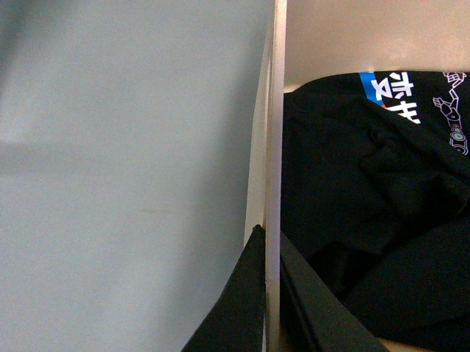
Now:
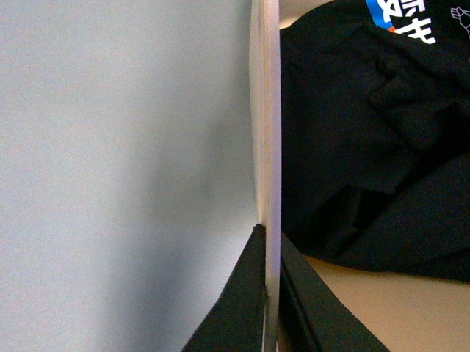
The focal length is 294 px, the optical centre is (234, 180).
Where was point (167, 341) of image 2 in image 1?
out of view
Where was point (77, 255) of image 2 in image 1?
out of view
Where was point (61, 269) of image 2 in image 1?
out of view
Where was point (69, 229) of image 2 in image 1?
out of view
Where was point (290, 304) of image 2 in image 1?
on the gripper
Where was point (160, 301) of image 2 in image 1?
out of view
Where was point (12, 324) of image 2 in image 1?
out of view
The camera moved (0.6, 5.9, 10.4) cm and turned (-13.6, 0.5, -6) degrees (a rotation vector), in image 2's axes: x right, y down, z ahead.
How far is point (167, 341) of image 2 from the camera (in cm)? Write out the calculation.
Match in image 1: out of view, so can't triangulate
Estimated depth ≈ 29.6 cm
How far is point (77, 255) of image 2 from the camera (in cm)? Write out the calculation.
Match in image 1: out of view, so can't triangulate
Estimated depth ≈ 30.0 cm
